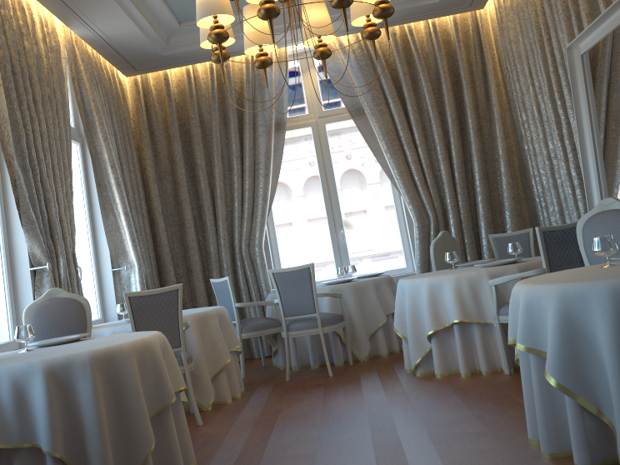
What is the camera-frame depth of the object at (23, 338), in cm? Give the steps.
Edge pixels: (25, 324), (24, 352)
Real span across the view ≈ 17.6 cm
Apparent span = √((25 - 24)² + (352 - 324)²) = 28 px
Focal length ≈ 740 px
Depth = focal length × real span / apparent span = 740 × 17.6 / 28 = 465.1 cm
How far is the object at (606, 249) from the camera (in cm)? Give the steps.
Edge pixels: (606, 235), (606, 267)
Real span across the view ≈ 17.9 cm
Apparent span = 267 - 235 = 32 px
Depth = focal length × real span / apparent span = 740 × 17.9 / 32 = 413.9 cm
